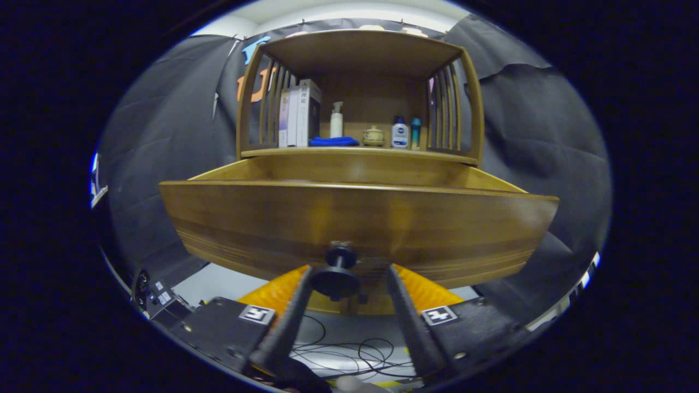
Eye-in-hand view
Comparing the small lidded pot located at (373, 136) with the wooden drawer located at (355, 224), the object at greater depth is the small lidded pot.
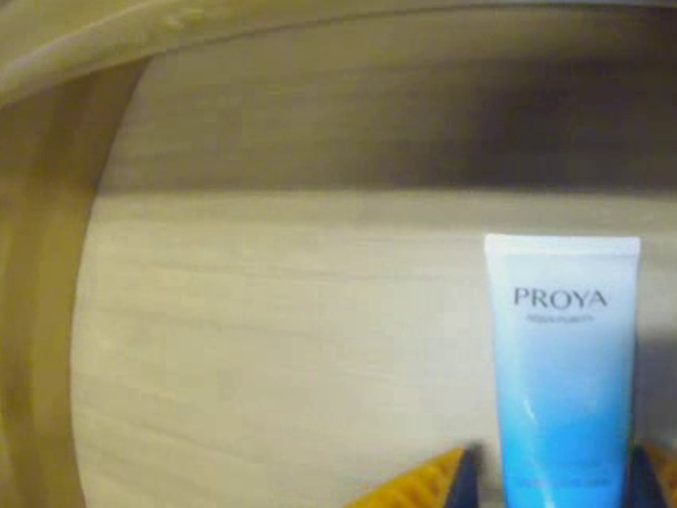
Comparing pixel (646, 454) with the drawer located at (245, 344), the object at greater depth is the drawer located at (245, 344).
